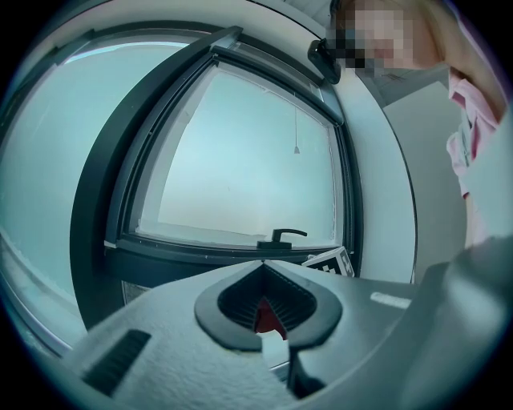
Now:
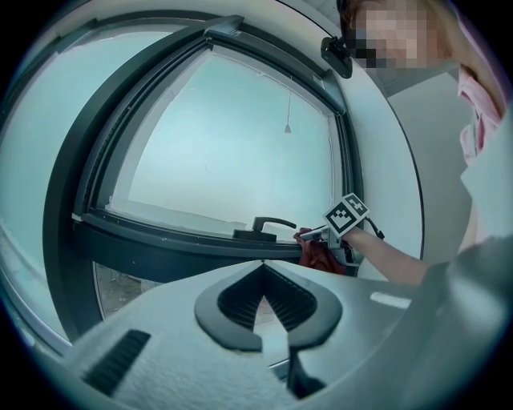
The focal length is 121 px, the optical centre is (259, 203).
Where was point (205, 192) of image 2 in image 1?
[229, 211]
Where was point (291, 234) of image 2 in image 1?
[303, 241]
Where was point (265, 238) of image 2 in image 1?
[283, 246]
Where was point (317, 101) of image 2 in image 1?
[318, 114]
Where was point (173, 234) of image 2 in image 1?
[210, 251]
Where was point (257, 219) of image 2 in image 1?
[275, 230]
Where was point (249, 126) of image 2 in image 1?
[261, 147]
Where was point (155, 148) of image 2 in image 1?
[179, 172]
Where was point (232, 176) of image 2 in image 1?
[251, 195]
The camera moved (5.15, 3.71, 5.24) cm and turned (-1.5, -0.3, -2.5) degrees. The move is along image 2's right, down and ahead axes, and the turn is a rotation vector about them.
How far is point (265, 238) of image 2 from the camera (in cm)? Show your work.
In image 1: (283, 246)
Lens distortion: small
Without the rotation = (283, 246) rotated by (1.5, 0.3, 2.5) degrees = (282, 244)
Disparity in x = 282 - 265 = 17 px
Pixels from centre = 282 - 259 = 23 px
Depth = (focal length · move right - pixels from centre · move ahead) / disparity = (121 · 5.15 - 23 · 5.24) / 17 = (623.15 - 120.52) / 17 = 502.63 / 17 = 29.6 cm
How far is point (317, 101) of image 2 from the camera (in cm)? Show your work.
In image 1: (318, 114)
Lens distortion: too large to triangulate
Depth ≈ 49.8 cm
